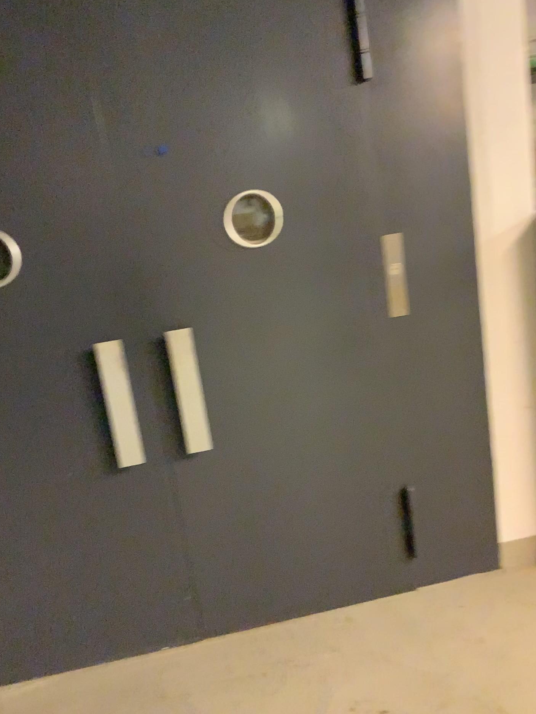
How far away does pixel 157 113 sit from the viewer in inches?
77.3

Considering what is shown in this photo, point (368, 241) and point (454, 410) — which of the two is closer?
point (368, 241)

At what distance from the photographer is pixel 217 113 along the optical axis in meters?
1.99

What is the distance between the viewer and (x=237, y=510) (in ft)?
7.49

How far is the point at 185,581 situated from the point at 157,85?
5.80 ft

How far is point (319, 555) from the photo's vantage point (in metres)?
2.37

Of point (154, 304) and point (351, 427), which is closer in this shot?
point (154, 304)

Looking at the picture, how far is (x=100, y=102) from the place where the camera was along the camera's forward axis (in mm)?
1929

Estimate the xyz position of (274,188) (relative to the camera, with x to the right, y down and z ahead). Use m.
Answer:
(0.02, -0.58, 2.07)

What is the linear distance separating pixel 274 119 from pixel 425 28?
23.6 inches

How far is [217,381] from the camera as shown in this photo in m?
2.18

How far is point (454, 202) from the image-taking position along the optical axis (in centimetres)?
217

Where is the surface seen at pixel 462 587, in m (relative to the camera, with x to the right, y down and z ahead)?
(0.77, 0.91, 2.42)

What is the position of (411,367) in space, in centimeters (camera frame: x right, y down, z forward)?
(54, 4, 227)

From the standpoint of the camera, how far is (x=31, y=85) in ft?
6.22

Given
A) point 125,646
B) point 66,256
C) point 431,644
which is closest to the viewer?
point 66,256

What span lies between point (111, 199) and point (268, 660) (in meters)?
1.70

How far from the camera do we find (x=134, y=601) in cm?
229

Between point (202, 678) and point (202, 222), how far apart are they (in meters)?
1.59

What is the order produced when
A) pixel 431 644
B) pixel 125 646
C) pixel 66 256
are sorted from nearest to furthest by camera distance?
pixel 66 256, pixel 431 644, pixel 125 646

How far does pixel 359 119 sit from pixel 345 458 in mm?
1223

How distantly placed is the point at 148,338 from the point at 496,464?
1.44 metres

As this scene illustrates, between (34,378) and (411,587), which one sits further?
(411,587)
